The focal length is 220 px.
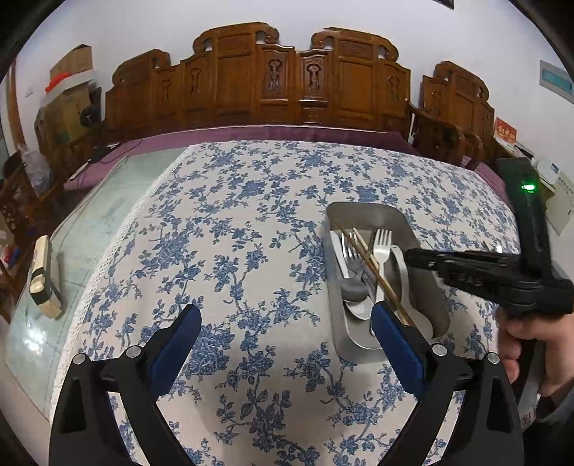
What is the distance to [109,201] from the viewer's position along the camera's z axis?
1.360 ft

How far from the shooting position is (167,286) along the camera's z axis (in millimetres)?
264

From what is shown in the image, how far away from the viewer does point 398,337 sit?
81 millimetres

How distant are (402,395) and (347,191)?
368mm

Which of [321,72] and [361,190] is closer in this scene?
[361,190]

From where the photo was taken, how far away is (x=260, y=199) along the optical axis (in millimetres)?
397

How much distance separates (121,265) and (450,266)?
0.41m

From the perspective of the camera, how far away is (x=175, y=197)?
0.41m

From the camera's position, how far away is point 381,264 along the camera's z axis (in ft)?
0.92

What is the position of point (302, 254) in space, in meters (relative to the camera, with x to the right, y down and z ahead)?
(0.021, 0.014, 0.305)

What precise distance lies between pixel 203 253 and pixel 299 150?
40.3cm

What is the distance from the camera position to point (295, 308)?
0.25 metres

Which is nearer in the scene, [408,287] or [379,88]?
[408,287]

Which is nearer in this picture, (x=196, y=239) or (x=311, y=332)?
(x=311, y=332)

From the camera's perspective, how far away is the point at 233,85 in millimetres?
1005

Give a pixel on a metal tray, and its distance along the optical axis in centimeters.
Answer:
(365, 212), 31.5 centimeters

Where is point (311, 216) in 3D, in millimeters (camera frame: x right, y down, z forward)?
(41, -46, 365)

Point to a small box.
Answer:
(43,276)

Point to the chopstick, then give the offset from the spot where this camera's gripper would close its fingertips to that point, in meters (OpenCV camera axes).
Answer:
(369,267), offset (0.109, -0.004, 0.144)

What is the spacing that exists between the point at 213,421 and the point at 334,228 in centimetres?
30.0
